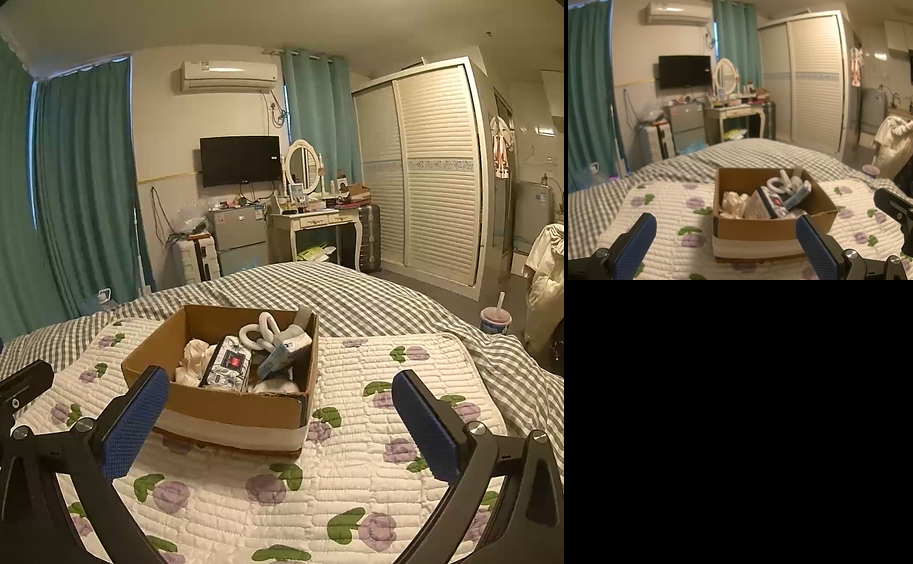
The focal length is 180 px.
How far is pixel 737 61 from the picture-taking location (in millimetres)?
2576

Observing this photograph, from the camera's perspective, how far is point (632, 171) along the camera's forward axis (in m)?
1.87

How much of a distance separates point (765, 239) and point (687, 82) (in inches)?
86.93

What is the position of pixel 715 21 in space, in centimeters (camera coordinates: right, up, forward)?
(-32.3, 180.4, 224.9)

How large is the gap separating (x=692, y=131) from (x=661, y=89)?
26.14 inches

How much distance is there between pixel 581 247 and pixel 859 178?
836 millimetres

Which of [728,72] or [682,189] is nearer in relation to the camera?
[682,189]

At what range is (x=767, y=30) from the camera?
2572 millimetres

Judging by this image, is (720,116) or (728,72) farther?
(728,72)

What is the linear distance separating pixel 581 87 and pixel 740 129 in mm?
2203

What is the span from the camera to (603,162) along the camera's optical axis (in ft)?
5.41

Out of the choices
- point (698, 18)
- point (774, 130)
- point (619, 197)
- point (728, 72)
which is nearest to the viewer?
point (619, 197)

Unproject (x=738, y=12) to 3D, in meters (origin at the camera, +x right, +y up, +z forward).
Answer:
(0.019, 2.104, 2.395)

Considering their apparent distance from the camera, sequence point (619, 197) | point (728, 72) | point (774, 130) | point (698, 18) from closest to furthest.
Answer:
point (619, 197) < point (698, 18) < point (728, 72) < point (774, 130)

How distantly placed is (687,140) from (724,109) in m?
0.58

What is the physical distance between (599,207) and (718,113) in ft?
6.08

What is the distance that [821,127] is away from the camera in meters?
2.32

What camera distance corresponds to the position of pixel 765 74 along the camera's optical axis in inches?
113.37

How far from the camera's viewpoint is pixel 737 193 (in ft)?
1.35

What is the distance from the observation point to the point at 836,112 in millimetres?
2099

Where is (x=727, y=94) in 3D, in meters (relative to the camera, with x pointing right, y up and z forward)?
(-0.173, 0.650, 2.508)

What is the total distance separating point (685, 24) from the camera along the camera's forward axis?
2.00 m
